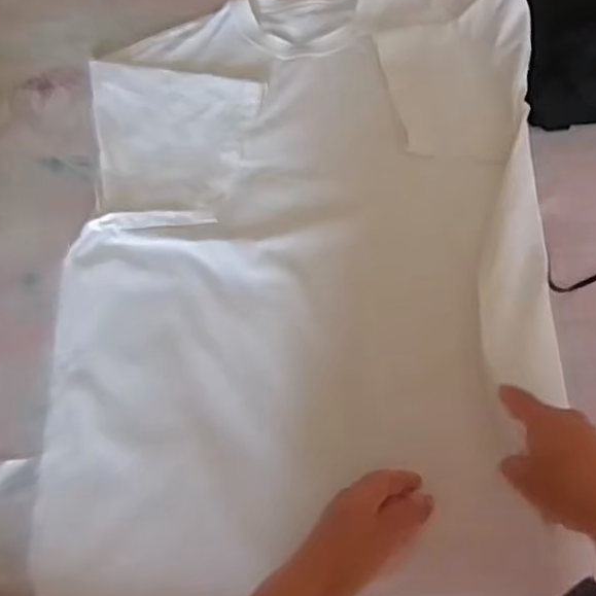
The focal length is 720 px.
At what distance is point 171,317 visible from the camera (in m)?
0.751

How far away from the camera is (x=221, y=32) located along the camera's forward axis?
89.8 centimetres

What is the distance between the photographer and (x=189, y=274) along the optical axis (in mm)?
764

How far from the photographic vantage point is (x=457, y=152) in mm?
755

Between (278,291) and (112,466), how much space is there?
0.213 meters

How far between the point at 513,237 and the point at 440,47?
29.0cm

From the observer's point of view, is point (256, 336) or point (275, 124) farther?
point (275, 124)

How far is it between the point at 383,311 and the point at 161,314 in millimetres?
223

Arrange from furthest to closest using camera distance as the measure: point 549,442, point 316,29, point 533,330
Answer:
point 316,29
point 533,330
point 549,442

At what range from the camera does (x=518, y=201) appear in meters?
0.710

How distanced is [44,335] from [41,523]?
6.90 inches

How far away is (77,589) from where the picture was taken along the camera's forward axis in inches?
26.24

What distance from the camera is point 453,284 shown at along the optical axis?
71.0 centimetres

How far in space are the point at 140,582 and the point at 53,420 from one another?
0.163 metres

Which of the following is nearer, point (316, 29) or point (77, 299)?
point (77, 299)

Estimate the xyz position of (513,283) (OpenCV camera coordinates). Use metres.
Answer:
(0.202, -0.015, 0.670)

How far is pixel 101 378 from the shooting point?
0.733 metres

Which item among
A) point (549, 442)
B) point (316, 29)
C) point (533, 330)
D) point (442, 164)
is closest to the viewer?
point (549, 442)

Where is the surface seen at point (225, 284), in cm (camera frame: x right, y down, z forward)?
(-7.1, -1.8, 75.2)

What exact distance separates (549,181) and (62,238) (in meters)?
0.531

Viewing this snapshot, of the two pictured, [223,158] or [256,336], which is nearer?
[256,336]

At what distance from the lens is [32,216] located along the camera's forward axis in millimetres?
839

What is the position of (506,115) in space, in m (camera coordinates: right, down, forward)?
(0.229, -0.199, 0.751)
